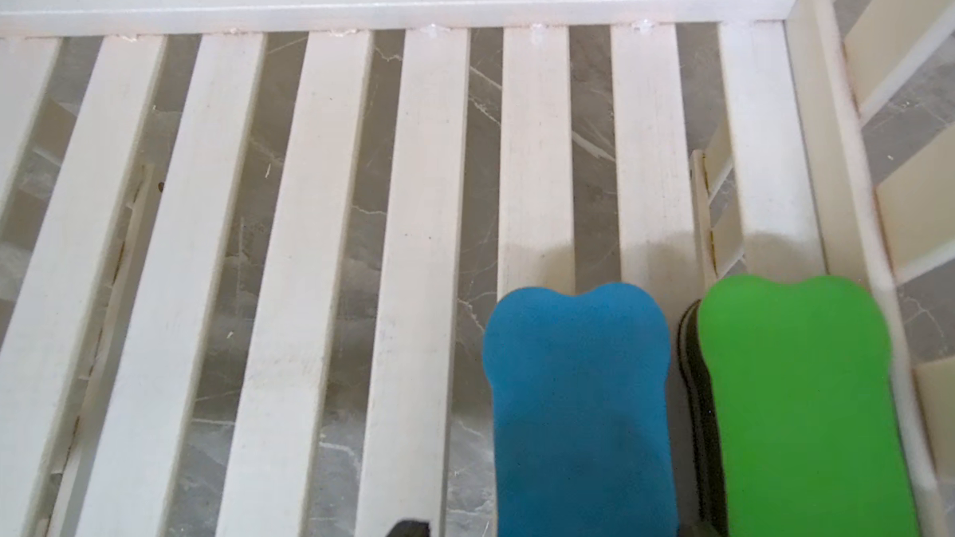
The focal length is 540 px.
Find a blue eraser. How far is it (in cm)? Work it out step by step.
Location: (576, 355)
Endpoints: (497, 496), (674, 492)
Size in the image = sqrt((674 - 497)**2 + (496 - 492)**2) = 177 px
Real size ~ 3.4 cm
Distance from the camera = focal length * real size / size in the image = 540 * 3.4 / 177 = 10.4 cm
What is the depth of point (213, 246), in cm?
14.2
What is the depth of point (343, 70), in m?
0.159
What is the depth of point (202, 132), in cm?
15.3
